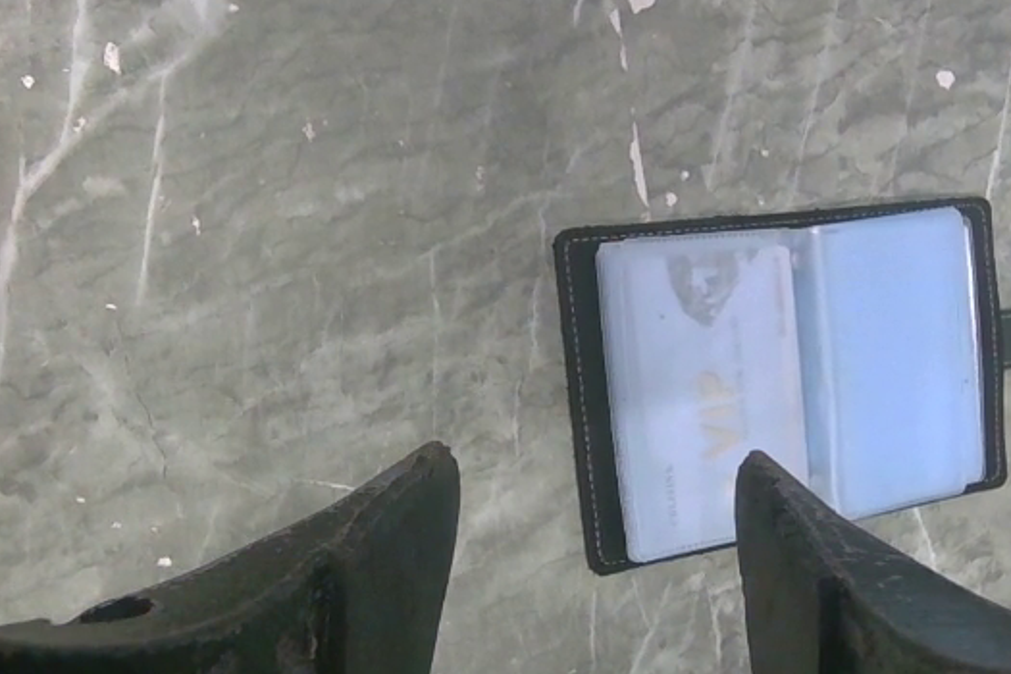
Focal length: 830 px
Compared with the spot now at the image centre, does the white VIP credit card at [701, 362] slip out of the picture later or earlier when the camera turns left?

Earlier

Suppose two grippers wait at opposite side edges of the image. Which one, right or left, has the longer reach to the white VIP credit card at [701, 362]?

Left

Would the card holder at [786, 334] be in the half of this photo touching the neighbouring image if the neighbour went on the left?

No

